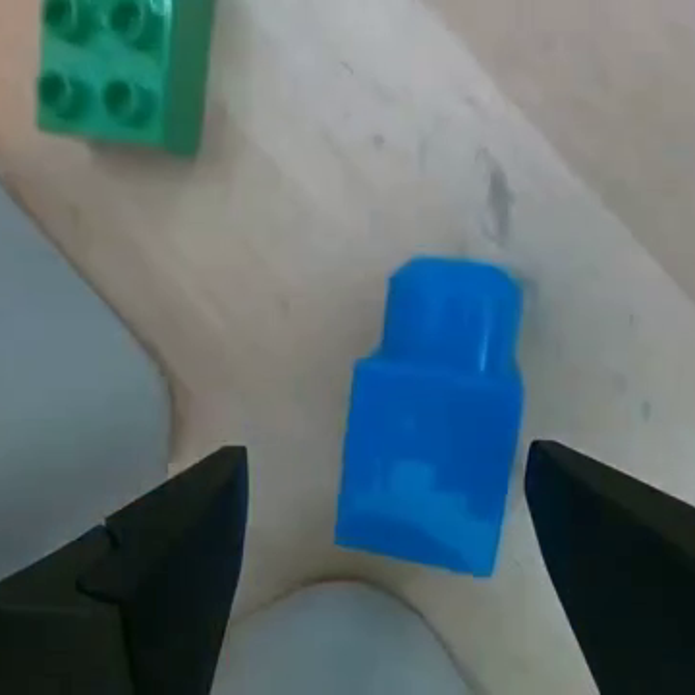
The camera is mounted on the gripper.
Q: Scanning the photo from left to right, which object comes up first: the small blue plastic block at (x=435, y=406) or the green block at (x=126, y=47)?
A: the green block
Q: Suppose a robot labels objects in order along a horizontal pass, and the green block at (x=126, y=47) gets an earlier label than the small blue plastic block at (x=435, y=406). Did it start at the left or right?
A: left
